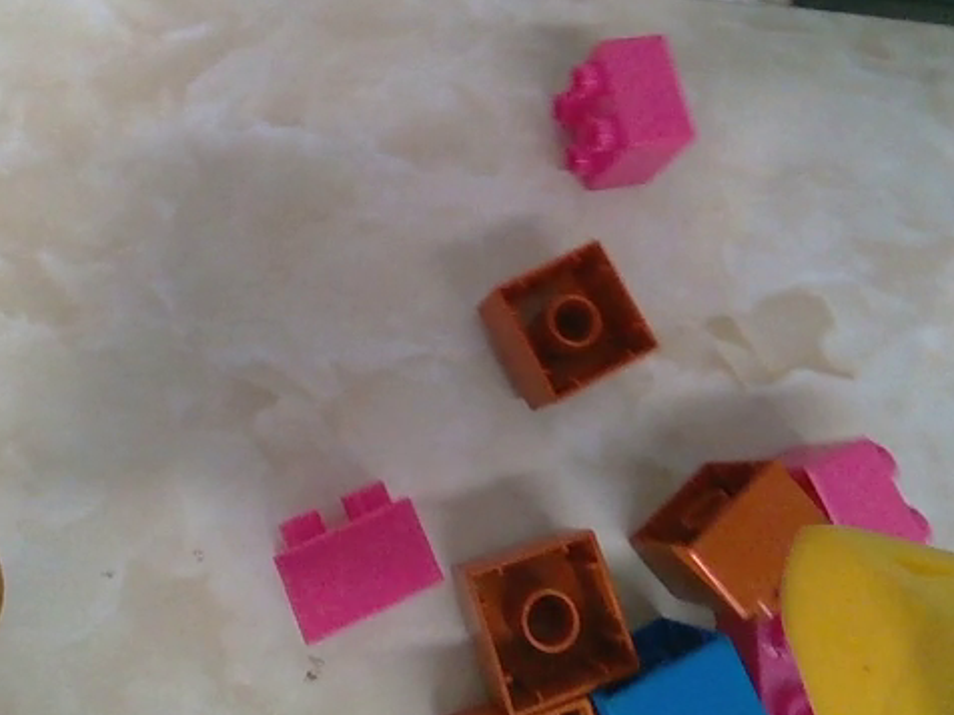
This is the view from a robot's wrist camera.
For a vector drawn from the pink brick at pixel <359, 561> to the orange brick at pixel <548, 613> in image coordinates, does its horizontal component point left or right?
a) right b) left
a
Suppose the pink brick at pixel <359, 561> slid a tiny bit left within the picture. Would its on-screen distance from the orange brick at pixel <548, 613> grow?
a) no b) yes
b
